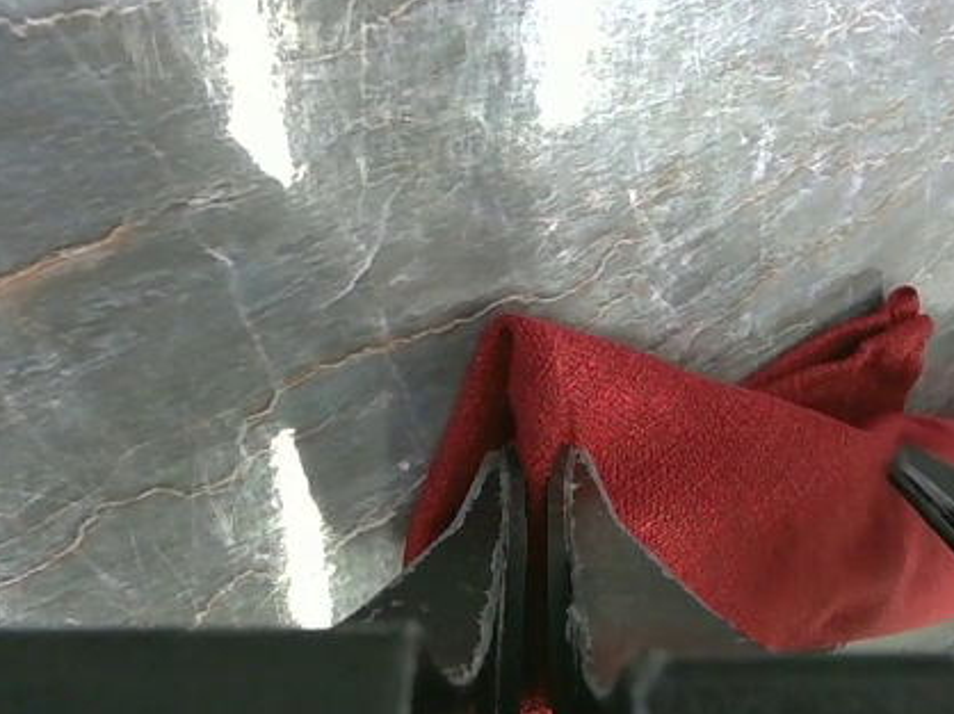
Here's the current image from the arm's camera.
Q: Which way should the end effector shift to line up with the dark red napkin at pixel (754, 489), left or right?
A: Right
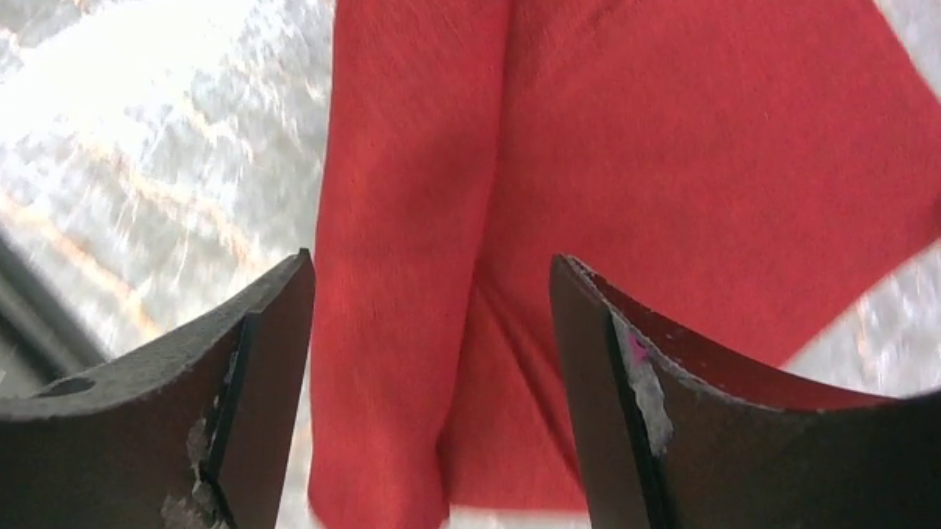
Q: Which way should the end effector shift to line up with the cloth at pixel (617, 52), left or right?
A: Right
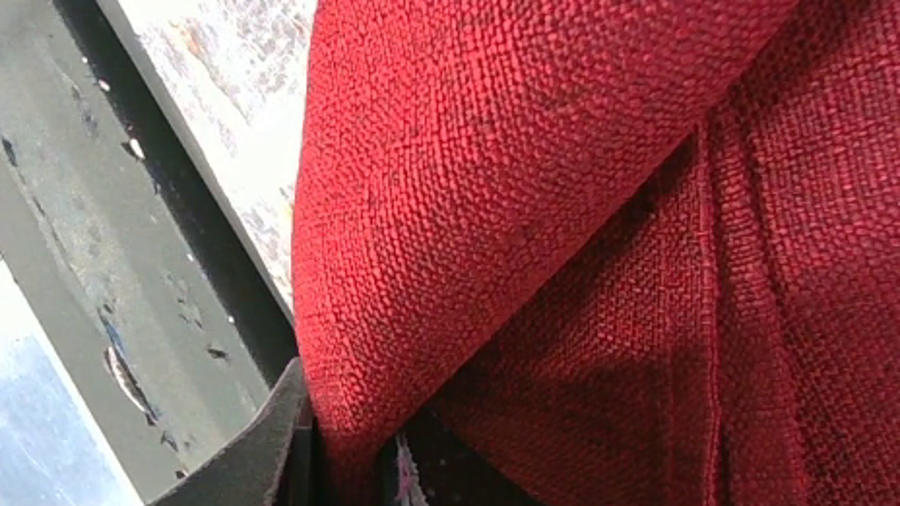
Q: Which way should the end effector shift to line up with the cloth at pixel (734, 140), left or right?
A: Right
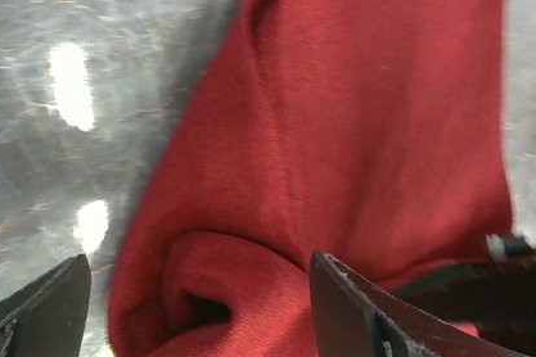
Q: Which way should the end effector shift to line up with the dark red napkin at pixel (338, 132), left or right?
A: Right
